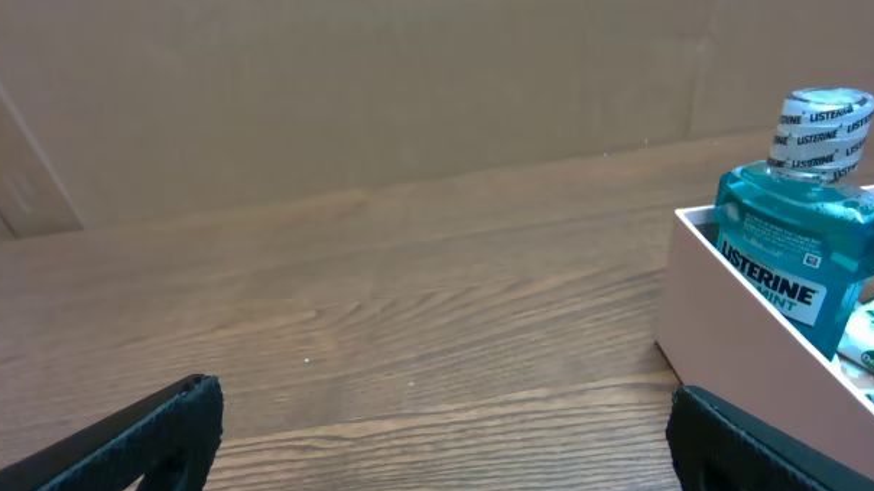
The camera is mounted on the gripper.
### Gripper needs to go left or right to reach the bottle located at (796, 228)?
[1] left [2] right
2

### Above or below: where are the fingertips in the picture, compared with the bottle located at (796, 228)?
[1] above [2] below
2

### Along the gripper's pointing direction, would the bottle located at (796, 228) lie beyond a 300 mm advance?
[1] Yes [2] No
2

